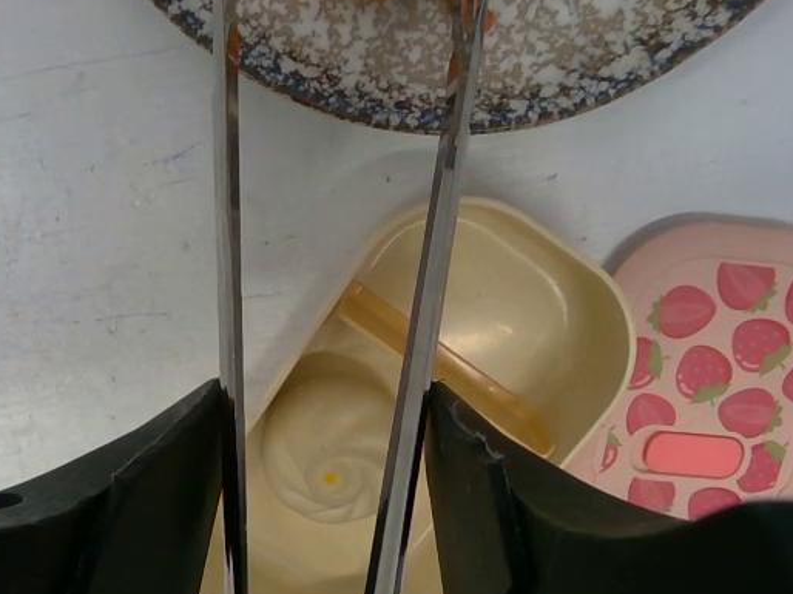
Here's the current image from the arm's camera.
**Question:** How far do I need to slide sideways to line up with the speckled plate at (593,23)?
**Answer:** 8.7 cm to the right

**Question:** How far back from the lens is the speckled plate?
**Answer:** 20.3 cm

